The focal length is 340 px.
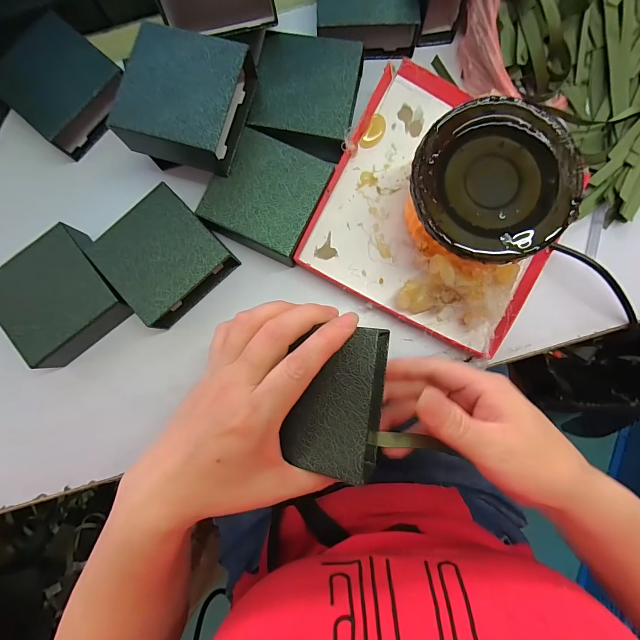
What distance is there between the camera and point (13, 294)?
0.29m

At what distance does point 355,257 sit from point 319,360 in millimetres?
148

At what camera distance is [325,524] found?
0.35 m

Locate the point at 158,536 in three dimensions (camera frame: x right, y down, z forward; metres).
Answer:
(-0.095, 0.127, 0.200)

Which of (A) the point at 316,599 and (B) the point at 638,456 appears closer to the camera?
(A) the point at 316,599

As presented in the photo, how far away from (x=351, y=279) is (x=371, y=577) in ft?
0.73

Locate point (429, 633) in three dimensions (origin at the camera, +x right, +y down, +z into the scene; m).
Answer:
(0.060, 0.170, 0.185)

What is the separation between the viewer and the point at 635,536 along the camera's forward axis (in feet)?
0.68

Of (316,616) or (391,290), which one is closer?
(316,616)

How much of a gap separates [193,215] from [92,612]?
0.963 feet

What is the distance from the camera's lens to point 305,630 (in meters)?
0.19

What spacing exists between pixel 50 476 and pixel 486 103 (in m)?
0.75

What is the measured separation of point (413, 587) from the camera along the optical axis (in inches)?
8.22

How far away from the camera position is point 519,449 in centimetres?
19.8

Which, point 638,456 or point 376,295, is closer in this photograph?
point 376,295

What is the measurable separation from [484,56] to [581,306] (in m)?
0.24

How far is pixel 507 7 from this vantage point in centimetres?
30.1

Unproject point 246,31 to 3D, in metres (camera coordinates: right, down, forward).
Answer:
(-0.065, -0.256, 0.301)

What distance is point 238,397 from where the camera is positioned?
0.19 metres

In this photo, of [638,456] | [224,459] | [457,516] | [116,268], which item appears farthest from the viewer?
[638,456]

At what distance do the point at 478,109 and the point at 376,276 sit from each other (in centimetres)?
14.5

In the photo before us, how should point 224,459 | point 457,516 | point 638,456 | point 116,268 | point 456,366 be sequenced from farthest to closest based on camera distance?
point 638,456 > point 457,516 > point 116,268 > point 456,366 > point 224,459

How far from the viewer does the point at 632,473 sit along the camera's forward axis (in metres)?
0.88
